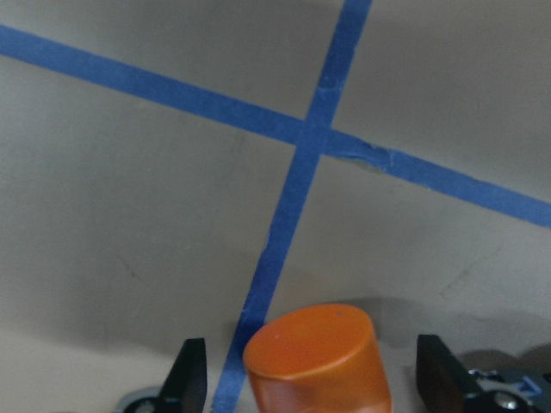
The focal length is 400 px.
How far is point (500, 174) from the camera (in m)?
0.16
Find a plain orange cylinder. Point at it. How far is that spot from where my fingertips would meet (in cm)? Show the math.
Where the fingertips would meet: at (308, 350), depth: about 16.0 cm
Plain orange cylinder: at (312, 361), depth: about 13.8 cm
Forward = object depth - fingertip depth = 13.8 - 16.0 = -2.2 cm
Right of the fingertips: about 0.0 cm
Down from the fingertips: about -0.5 cm
Distance = sqrt(forward^2 + right^2 + down^2) = sqrt((-2.2)^2 + 0.0^2 + (-0.5)^2) = 2.3 cm
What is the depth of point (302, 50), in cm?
15.0
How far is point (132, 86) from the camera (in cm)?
14.6
